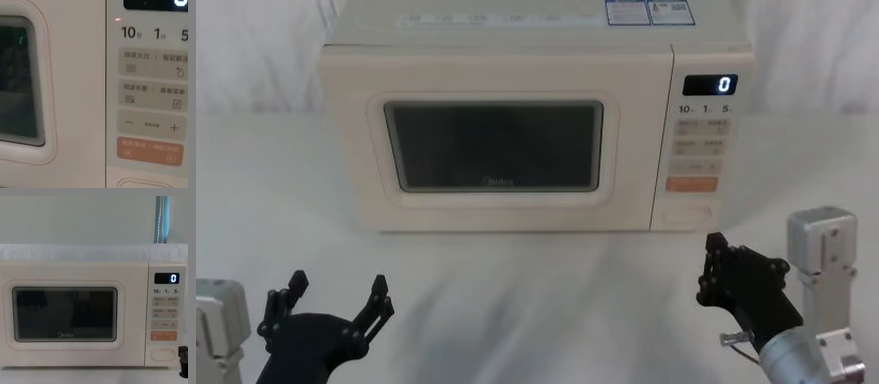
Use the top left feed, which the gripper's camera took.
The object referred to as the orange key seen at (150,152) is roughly 6 cm long.
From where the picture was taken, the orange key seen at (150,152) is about 26 cm away.
